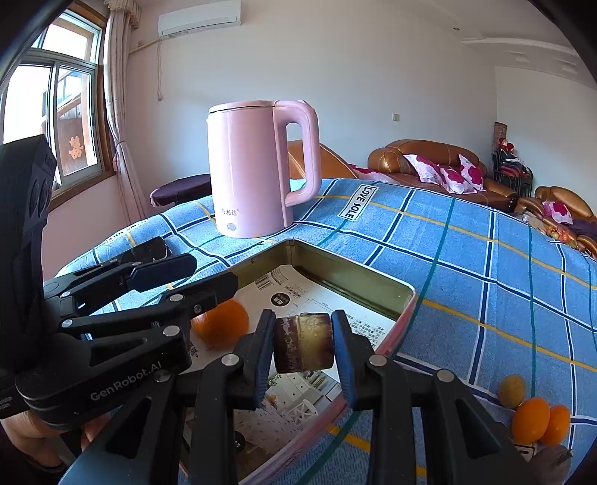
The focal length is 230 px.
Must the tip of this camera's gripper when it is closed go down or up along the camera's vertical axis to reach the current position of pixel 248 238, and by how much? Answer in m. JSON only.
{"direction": "up", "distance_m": 0.066}

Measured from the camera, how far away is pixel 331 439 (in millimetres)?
114

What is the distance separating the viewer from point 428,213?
0.323 m

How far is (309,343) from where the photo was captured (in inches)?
4.21

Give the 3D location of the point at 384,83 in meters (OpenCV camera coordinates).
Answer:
(0.942, -1.974, 1.933)

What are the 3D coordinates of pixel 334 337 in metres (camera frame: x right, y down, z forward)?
(0.016, 0.039, 0.107)

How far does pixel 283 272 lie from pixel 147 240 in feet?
0.868

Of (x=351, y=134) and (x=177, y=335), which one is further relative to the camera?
(x=351, y=134)

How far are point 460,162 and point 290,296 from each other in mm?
3118

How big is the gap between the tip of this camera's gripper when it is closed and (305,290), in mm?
115

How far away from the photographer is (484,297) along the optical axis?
7.96 inches

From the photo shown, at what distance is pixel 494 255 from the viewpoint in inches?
9.36

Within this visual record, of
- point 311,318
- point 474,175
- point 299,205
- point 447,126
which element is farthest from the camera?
point 447,126

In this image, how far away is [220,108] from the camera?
26.9 cm

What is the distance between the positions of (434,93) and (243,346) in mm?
3461

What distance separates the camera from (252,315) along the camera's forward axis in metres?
0.212

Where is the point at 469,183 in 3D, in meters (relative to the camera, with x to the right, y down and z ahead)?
(1.862, -0.811, 1.942)

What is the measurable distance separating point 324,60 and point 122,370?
2638 millimetres

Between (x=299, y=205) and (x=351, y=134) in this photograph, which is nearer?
(x=299, y=205)

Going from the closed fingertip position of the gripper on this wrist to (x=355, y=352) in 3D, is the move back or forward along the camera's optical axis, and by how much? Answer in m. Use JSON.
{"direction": "back", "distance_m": 0.045}

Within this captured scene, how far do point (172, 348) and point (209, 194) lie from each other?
179.2cm

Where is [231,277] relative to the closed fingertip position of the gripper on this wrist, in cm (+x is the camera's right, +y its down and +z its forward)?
(-4.5, -2.4, 0.8)

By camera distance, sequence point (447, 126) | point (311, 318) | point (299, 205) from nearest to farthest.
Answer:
point (311, 318) → point (299, 205) → point (447, 126)

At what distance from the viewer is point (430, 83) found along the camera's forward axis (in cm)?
198.1

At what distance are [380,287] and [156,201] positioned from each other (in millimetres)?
1812

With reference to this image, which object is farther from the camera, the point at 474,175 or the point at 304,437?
the point at 474,175

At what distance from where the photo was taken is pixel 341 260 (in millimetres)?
217
